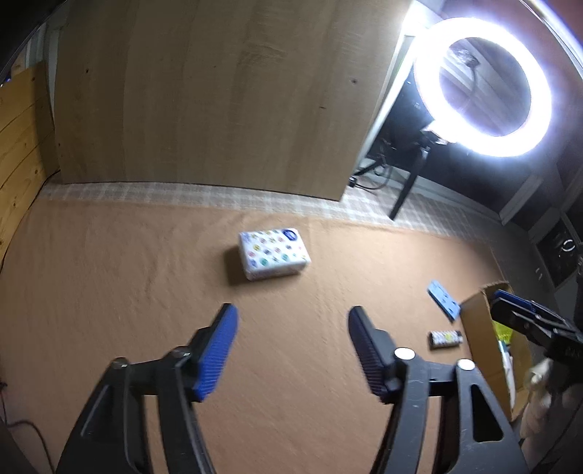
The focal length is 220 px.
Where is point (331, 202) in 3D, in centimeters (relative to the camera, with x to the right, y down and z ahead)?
(6.7, -8.2, 38.1)

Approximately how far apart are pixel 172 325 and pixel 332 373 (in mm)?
174

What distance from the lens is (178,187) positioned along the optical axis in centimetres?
31.1

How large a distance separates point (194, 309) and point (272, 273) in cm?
9.7

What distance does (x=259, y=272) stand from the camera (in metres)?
0.24

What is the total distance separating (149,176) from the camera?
11.76 inches

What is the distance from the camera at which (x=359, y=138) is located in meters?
0.31

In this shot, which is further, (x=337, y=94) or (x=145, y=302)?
(x=337, y=94)

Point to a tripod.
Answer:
[484,87]

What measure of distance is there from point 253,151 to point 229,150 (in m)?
0.04

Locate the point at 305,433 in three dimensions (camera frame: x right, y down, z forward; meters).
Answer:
(0.013, 0.179, 0.164)

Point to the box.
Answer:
(480, 335)

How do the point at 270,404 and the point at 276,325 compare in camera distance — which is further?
the point at 276,325

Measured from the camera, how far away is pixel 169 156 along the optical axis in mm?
286

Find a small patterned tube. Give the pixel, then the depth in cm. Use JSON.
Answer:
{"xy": [445, 338], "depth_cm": 25.5}

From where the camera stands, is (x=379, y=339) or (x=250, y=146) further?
(x=250, y=146)

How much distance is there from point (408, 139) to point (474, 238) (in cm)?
36.8

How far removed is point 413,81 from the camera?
0.921ft

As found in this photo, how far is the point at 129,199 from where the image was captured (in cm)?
27.2

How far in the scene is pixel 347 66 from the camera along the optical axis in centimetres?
22.8

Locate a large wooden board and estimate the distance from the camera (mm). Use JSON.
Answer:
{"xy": [218, 95], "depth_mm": 239}
